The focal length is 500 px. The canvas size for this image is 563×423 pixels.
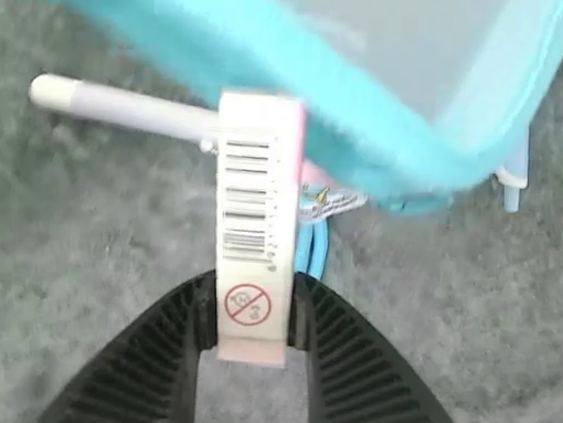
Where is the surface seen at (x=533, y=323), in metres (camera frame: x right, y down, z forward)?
(0.114, 0.051, 0.226)

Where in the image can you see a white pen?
(121, 108)

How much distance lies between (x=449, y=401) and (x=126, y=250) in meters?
0.17

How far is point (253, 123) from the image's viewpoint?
0.09 meters

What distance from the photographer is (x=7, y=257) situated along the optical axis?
211 millimetres

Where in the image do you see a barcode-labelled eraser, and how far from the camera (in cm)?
(251, 219), 10.4 cm

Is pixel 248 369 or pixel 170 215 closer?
pixel 170 215

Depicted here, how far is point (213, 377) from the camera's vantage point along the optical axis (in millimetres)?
234

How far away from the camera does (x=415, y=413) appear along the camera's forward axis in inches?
3.29

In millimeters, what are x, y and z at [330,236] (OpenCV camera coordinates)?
(21, 11, 209)

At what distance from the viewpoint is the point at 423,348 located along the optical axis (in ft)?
0.75

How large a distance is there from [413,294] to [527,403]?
0.278 ft

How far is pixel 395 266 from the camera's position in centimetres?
21.4

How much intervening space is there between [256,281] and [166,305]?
2.1cm

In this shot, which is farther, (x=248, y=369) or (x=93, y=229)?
(x=248, y=369)

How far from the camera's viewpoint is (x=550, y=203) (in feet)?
0.67

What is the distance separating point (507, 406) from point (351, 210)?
12.9 centimetres

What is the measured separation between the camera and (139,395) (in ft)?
0.28

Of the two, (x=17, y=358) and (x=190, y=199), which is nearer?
(x=190, y=199)
